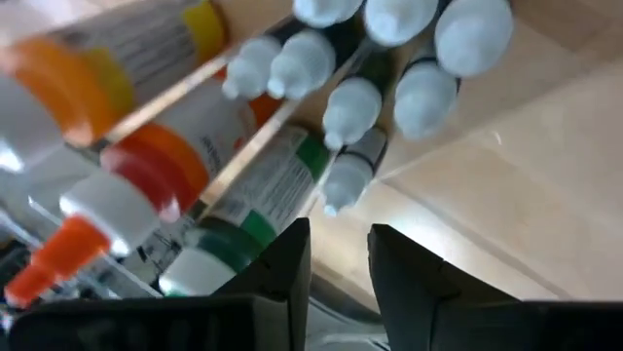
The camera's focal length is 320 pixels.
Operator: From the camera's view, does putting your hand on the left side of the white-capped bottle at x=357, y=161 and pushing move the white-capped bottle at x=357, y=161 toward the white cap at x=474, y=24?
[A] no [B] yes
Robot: [B] yes
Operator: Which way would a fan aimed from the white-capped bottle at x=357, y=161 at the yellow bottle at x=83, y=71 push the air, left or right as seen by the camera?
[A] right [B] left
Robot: [B] left
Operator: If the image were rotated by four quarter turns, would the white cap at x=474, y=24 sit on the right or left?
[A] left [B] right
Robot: [B] right
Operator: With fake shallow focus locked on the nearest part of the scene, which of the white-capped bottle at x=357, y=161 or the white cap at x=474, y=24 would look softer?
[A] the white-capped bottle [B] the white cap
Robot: [A] the white-capped bottle
